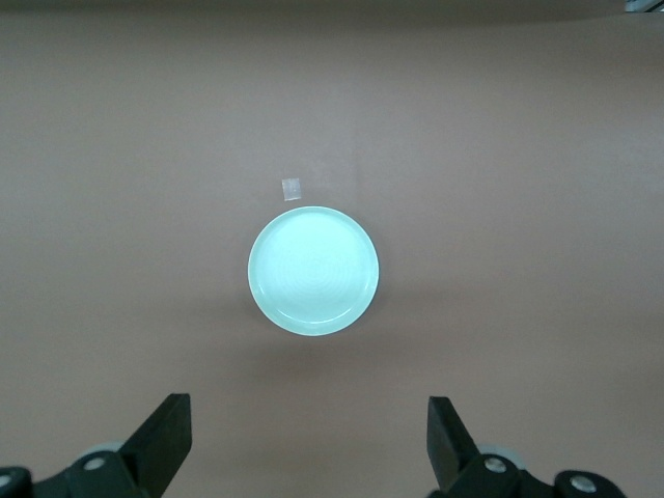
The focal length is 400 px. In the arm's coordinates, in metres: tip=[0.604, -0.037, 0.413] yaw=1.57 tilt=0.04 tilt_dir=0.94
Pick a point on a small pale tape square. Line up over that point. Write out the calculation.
Small pale tape square: at (293, 187)
Spot straight below the gripper: (318, 263)
Error right in the image ≈ -0.034 m
Error up in the image ≈ 0.110 m
Image right, in the arm's axes = (cos(yaw), sin(yaw)) = (cos(1.57), sin(1.57)) = (0.001, 1.000)
Image up, in the arm's axes = (-sin(yaw), cos(yaw)) = (-1.000, 0.001)
Move = error right × image right + error up × image up = -0.034 × (0.001, 1.000) + 0.110 × (-1.000, 0.001) = (-0.110, -0.034) m
Goal = tip + move = (0.604, -0.037) + (-0.110, -0.034) = (0.494, -0.071) m
Distance to move = √((-0.110)² + (-0.034)²) = 0.115 m
Lined up to begin with (within 0.02 m)? 0.115 ≥ 0.02, so no
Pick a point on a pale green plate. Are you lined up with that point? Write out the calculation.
Pale green plate: at (313, 270)
Spot straight below the gripper: (318, 263)
Error right in the image ≈ -0.007 m
Error up in the image ≈ -0.009 m
Image right, in the arm's axes = (cos(yaw), sin(yaw)) = (cos(1.57), sin(1.57)) = (0.001, 1.000)
Image up, in the arm's axes = (-sin(yaw), cos(yaw)) = (-1.000, 0.001)
Move = error right × image right + error up × image up = -0.007 × (0.001, 1.000) + (-0.009) × (-1.000, 0.001) = (0.009, -0.007) m
Goal = tip + move = (0.604, -0.037) + (0.009, -0.007) = (0.613, -0.044) m
Distance to move = √(0.009² + (-0.007)²) = 0.011 m
Lined up (within 0.02 m)? 0.011 < 0.02, so yes
